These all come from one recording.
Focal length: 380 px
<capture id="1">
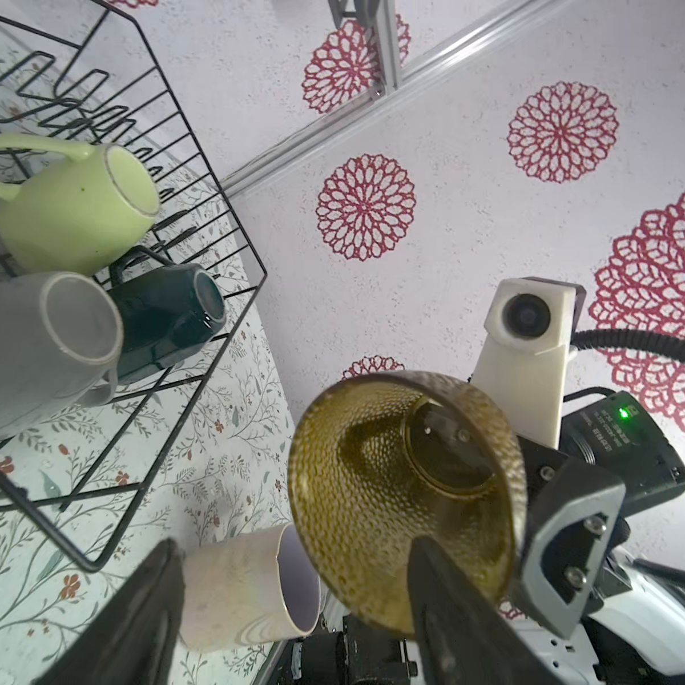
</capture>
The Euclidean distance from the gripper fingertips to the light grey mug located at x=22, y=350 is 17.0 centimetres.
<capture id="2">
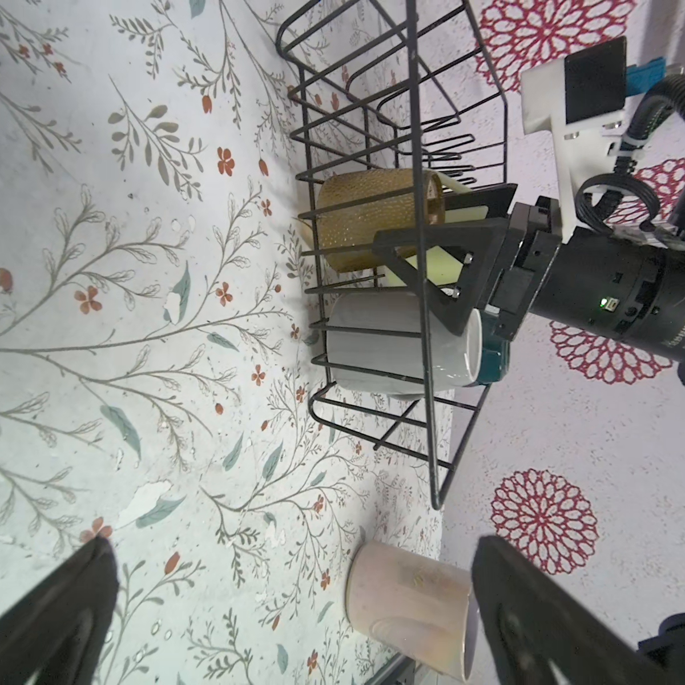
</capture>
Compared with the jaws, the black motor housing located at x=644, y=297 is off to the right.
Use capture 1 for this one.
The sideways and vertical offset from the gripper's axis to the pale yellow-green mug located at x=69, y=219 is 16.8 centimetres to the left and 3.5 centimetres up.
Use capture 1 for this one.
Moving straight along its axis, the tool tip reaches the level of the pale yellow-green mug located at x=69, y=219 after 23.5 centimetres.
